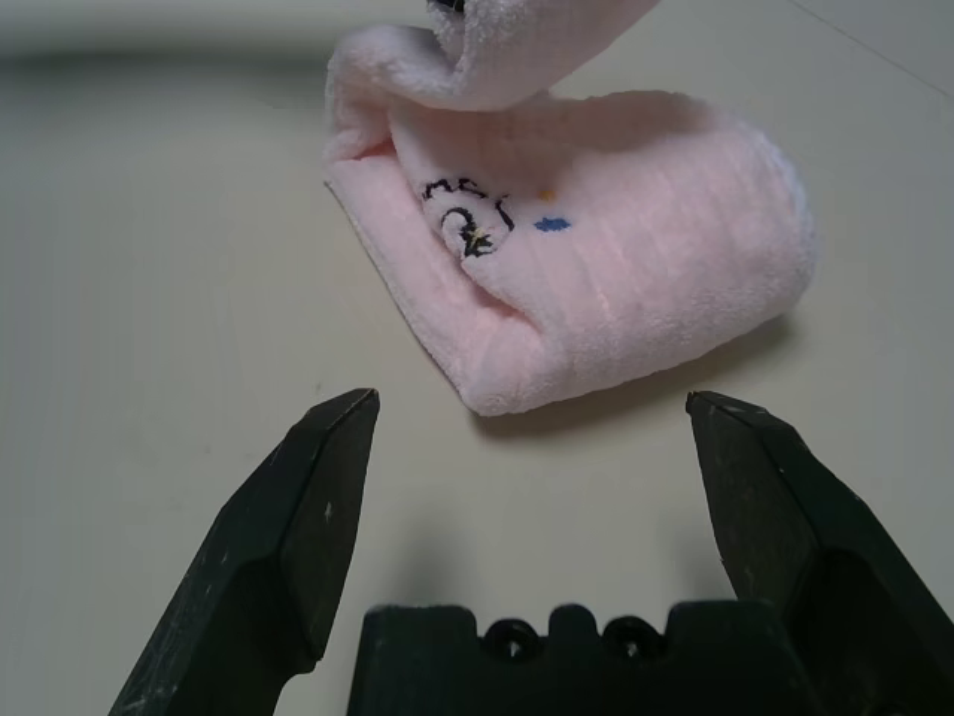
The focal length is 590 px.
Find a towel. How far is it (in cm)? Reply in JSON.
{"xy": [594, 264], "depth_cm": 18.9}
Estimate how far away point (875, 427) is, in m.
0.199
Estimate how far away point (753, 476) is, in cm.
9.3
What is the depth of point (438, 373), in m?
0.190
